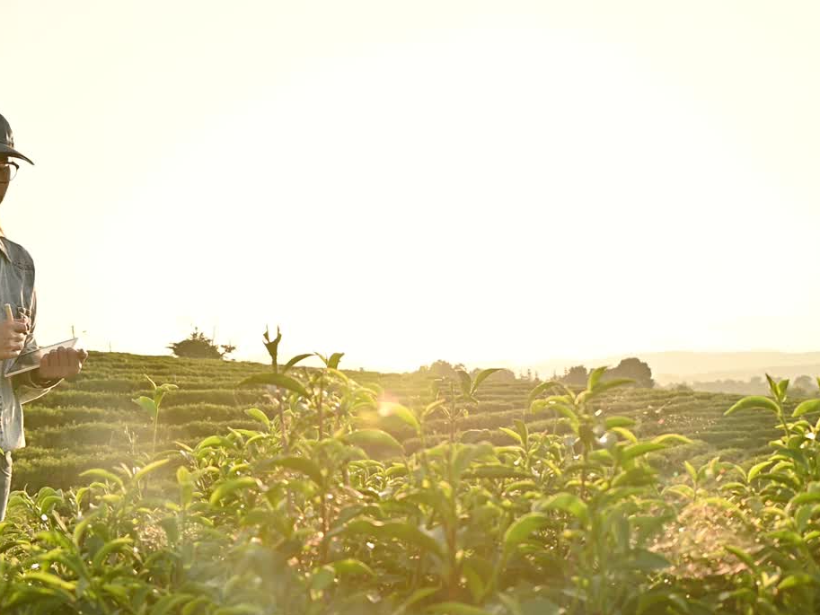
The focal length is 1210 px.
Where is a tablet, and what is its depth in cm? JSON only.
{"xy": [35, 358], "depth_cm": 238.4}
